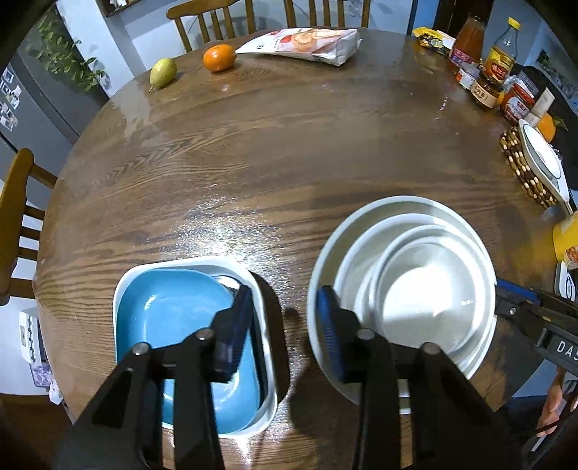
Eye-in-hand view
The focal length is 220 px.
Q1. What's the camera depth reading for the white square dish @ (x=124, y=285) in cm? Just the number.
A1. 15.2

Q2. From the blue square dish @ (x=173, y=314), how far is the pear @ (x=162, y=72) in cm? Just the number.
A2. 42.4

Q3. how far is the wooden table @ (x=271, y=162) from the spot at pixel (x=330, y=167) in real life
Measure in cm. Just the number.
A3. 6.1

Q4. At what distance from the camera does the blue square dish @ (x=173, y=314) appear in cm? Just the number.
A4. 16.0

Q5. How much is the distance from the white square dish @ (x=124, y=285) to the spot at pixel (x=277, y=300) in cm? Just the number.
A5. 13.7

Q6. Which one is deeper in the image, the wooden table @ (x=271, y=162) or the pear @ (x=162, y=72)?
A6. pear

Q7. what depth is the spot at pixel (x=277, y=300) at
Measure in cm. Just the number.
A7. 17.1

